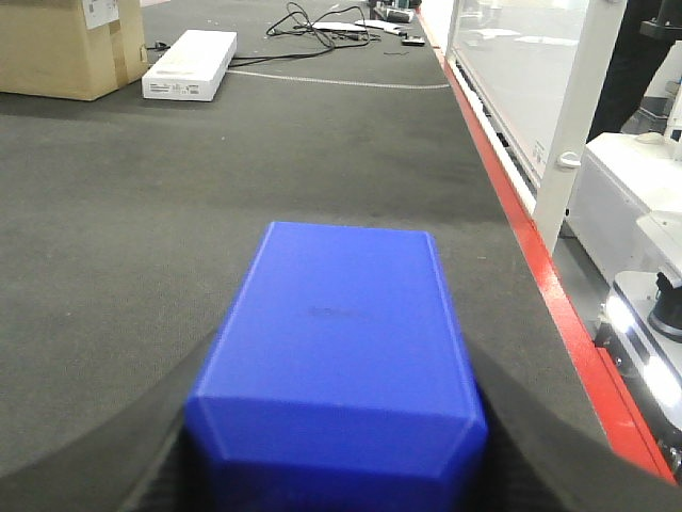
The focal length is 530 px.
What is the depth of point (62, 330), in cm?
47.4
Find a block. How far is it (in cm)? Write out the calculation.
Location: (341, 341)
Edges: (201, 366), (470, 366)
Apparent span = 470 - 201 = 269 px
True span ~ 4.4 cm
Depth = focal length * true span / apparent span = 530 * 4.4 / 269 = 8.7 cm
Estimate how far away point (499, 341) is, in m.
0.49
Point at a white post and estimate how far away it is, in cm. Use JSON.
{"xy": [575, 117], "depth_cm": 64.8}
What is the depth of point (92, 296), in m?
0.52
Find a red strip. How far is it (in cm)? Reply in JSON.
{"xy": [532, 245], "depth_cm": 65.8}
